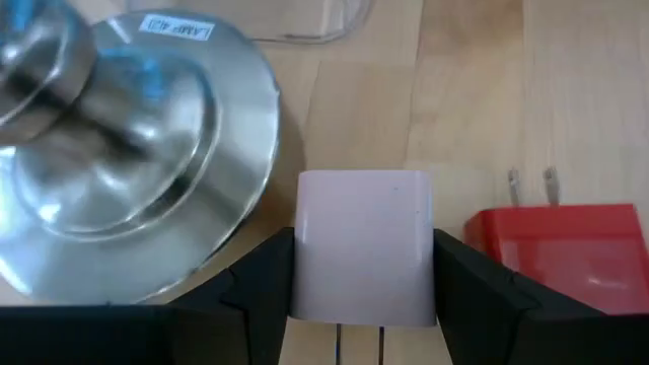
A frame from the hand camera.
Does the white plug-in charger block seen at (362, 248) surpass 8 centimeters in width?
No
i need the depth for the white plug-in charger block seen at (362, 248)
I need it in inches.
3.6 inches
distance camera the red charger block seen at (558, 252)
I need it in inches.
3.8 inches
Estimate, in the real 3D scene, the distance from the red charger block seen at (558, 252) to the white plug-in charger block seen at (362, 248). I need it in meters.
0.059 meters
